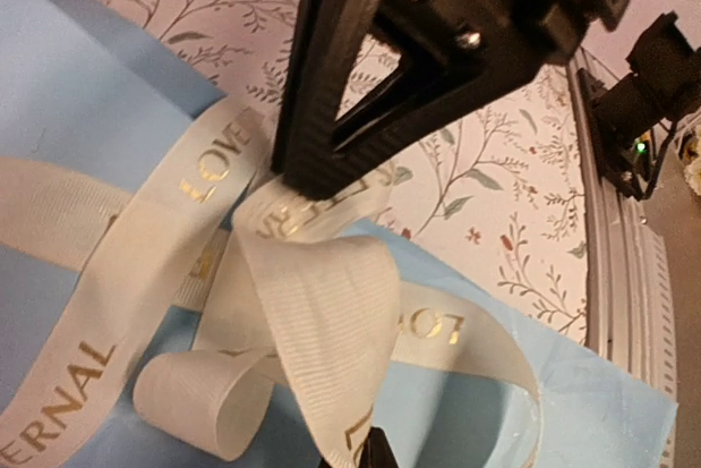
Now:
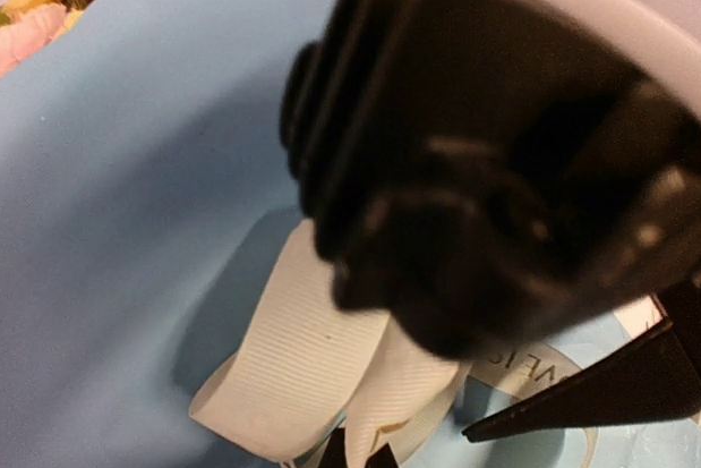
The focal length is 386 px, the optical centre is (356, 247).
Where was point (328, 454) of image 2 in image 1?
on the gripper
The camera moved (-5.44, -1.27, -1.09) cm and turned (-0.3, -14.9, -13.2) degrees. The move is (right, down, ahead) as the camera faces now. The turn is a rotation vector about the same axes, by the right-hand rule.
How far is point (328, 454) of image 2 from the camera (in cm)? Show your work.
Match in image 1: it moves with the camera, so can't triangulate
Depth by eye ≈ 7.6 cm
